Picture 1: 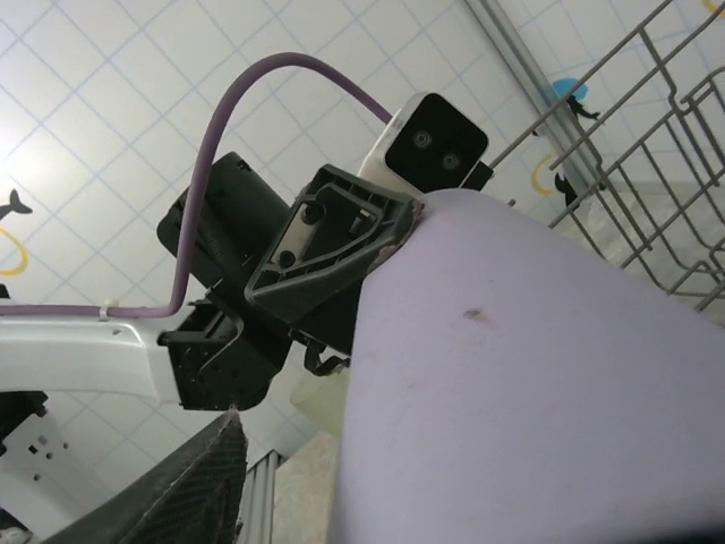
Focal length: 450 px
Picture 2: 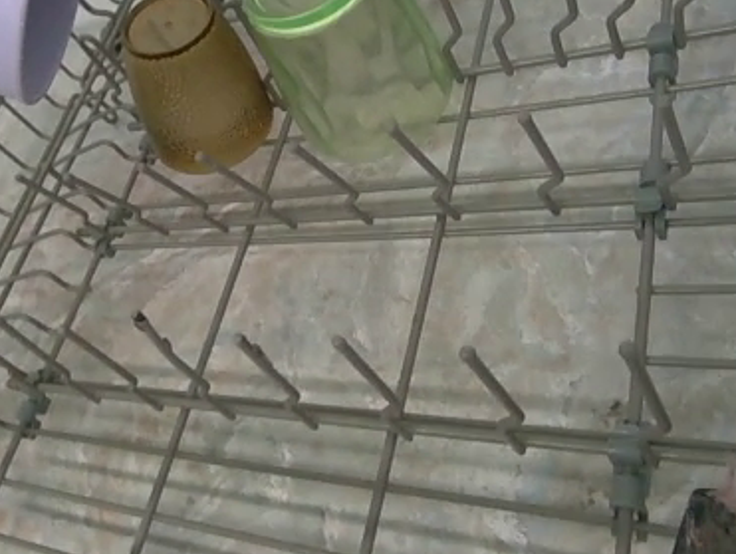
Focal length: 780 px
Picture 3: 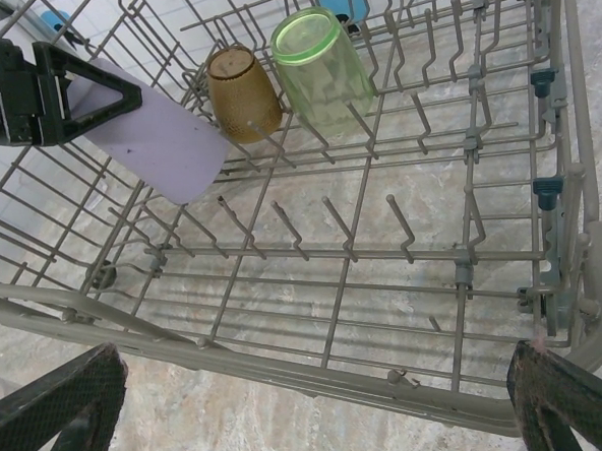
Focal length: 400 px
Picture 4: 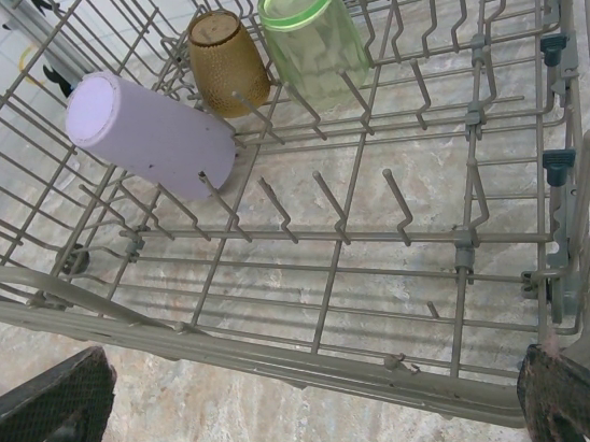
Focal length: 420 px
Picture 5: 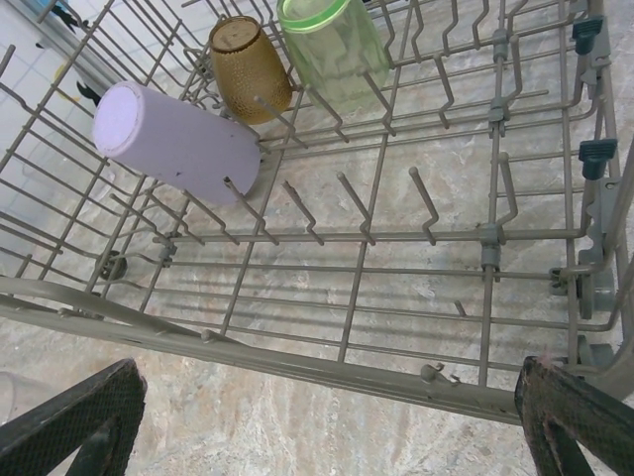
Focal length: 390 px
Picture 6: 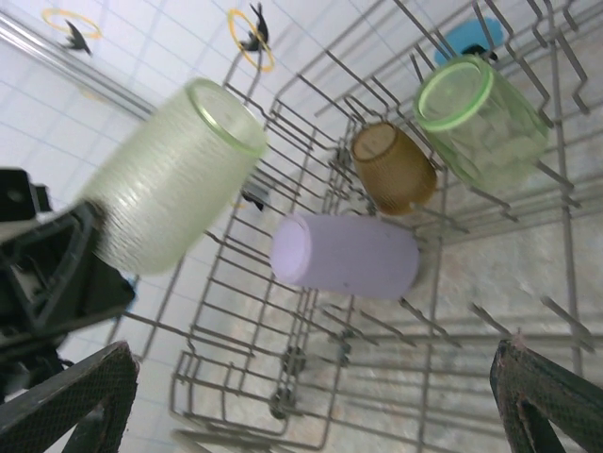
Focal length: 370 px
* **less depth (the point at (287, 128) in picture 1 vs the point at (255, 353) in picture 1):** the point at (255, 353) in picture 1
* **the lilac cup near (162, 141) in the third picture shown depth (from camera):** 34.0 centimeters
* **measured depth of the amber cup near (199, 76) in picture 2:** 37.7 centimeters
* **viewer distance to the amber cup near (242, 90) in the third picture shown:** 38.7 centimeters
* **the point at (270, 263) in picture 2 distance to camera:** 43.8 centimeters
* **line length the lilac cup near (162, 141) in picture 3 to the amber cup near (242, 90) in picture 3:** 9.8 centimeters
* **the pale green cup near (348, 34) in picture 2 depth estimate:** 32.8 centimeters
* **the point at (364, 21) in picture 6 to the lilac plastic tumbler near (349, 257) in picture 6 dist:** 35.2 centimeters
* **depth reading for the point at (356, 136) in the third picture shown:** 43.9 centimeters
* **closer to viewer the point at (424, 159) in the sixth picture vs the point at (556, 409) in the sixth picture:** the point at (556, 409) in the sixth picture
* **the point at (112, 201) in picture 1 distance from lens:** 65.9 centimeters
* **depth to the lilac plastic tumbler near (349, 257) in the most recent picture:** 31.5 centimeters
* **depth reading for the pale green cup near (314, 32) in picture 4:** 32.8 centimeters
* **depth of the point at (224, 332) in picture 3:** 37.7 centimeters
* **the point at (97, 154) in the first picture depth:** 64.2 centimeters
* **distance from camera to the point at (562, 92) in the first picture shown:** 68.4 centimeters
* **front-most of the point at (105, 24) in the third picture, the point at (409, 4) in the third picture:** the point at (409, 4) in the third picture
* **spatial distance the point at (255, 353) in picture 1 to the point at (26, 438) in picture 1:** 25.2 centimeters
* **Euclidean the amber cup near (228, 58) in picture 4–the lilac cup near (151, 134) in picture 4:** 10.5 centimeters
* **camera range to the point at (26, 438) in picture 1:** 36.7 centimeters
